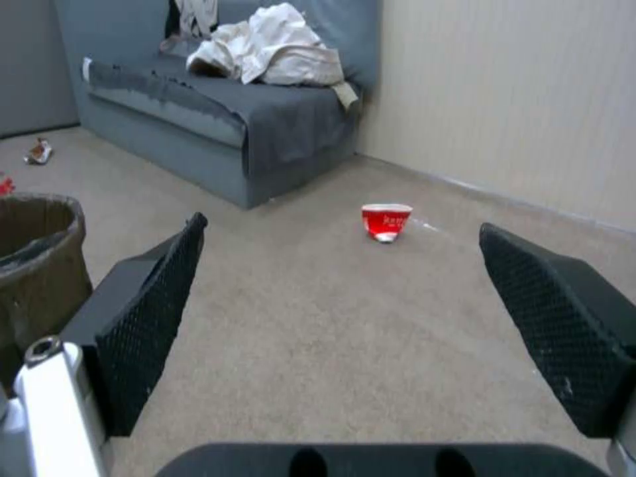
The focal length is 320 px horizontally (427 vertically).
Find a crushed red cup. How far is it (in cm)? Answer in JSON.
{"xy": [385, 220], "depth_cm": 100.4}
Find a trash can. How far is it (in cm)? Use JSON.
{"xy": [45, 282], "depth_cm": 41.9}
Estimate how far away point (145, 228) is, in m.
1.02
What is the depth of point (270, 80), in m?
1.27
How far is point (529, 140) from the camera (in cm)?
124.4
